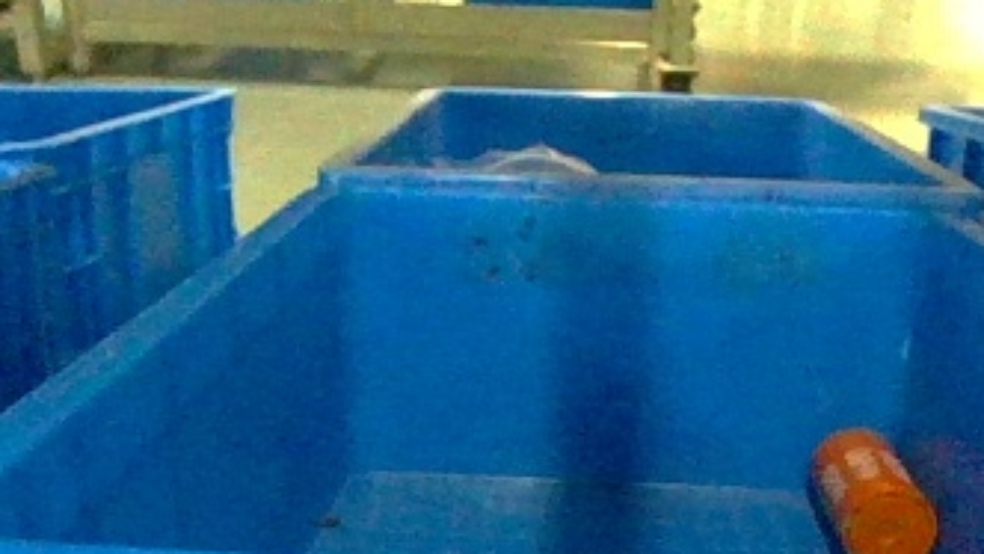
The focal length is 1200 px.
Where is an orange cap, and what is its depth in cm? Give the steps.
Pixel: (884, 514)
Opposite edges: (838, 520), (912, 483)
Span in pixels = sqrt((912 - 838)^2 + (520 - 483)^2) = 83 px
Real span ≈ 3.8 cm
Distance from the camera = focal length * real span / span in pixels = 1200 * 3.8 / 83 = 54.9 cm
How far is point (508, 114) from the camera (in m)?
1.019
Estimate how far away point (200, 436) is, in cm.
38.8
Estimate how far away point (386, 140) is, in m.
0.755
